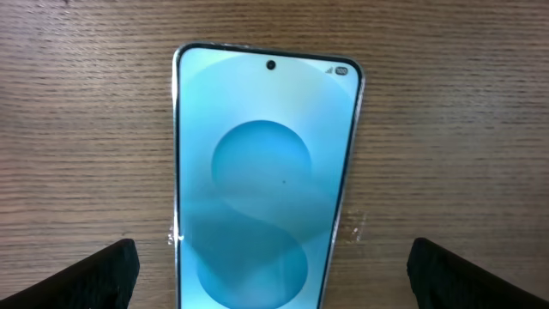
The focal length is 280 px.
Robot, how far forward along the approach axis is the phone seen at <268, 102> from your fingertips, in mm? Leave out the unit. 36
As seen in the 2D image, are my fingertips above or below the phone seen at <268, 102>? below
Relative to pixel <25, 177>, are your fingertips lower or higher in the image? lower
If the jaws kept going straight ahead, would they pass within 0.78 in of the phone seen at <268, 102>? no
